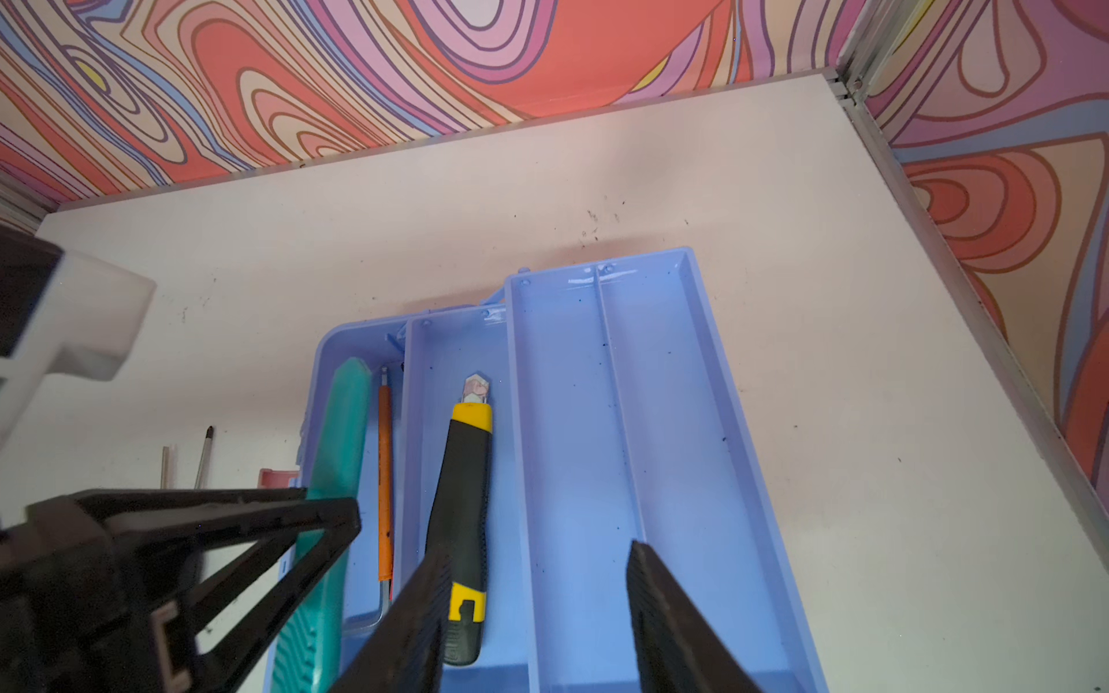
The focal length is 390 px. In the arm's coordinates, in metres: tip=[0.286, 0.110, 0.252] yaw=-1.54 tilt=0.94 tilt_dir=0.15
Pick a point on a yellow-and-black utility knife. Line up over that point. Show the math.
Yellow-and-black utility knife: at (460, 506)
Where the gripper would land: (566, 557)
Error right in the picture ≈ -0.067 m
Error up in the picture ≈ 0.027 m
Picture right, in the arm's axes = (cos(yaw), sin(yaw)) = (cos(-1.54), sin(-1.54)) = (0.031, -1.000)
Picture up, in the arm's axes = (-sin(yaw), cos(yaw)) = (1.000, 0.031)
Move = error right · picture right + error up · picture up = -0.067 · (0.031, -1.000) + 0.027 · (1.000, 0.031) = (0.025, 0.068) m
Goal = tip + move = (0.286, 0.110) + (0.025, 0.068) = (0.311, 0.178) m
Length of the move = √(0.025² + 0.068²) = 0.072 m
Lined up already (within 0.02 m)? 0.072 ≥ 0.02, so no
